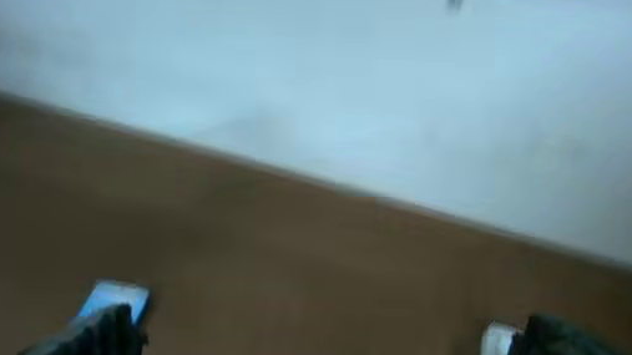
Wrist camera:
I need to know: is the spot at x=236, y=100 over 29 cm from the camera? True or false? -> true
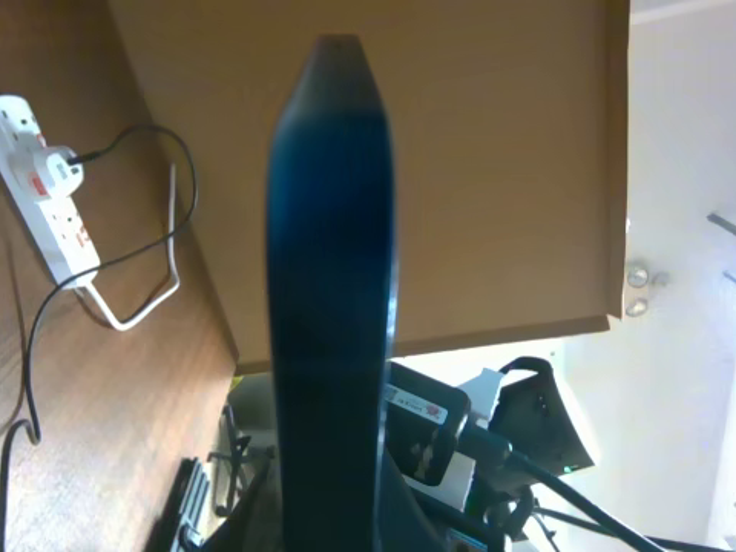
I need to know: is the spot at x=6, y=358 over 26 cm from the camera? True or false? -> true
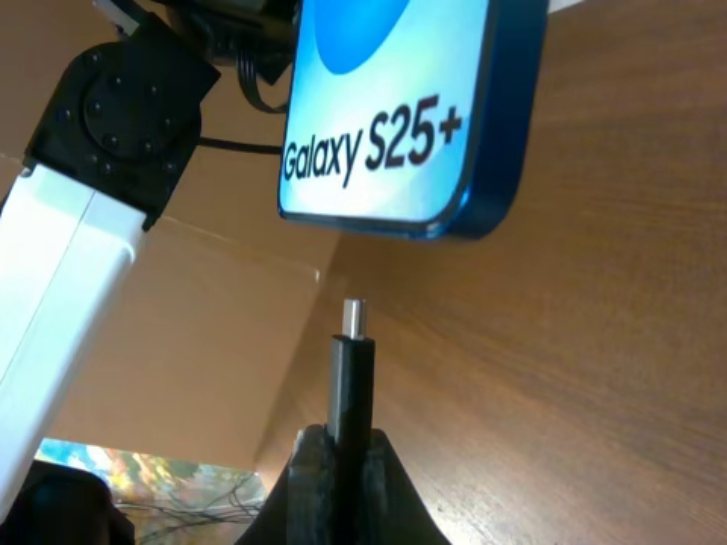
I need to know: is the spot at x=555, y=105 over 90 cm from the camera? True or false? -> false
